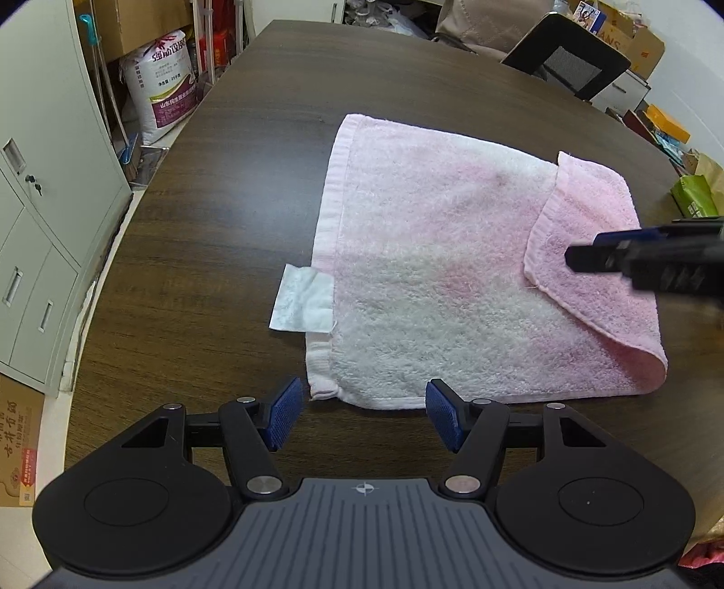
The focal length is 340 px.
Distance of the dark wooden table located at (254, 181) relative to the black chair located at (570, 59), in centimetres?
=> Around 104.9 cm
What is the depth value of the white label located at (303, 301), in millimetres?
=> Around 184 mm
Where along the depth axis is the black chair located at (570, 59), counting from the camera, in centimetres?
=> Around 65.7 cm
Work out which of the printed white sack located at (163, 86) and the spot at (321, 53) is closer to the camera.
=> The spot at (321, 53)
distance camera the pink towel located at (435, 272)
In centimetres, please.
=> Around 21.3 cm
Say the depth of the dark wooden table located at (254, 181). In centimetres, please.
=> Around 22.6 cm
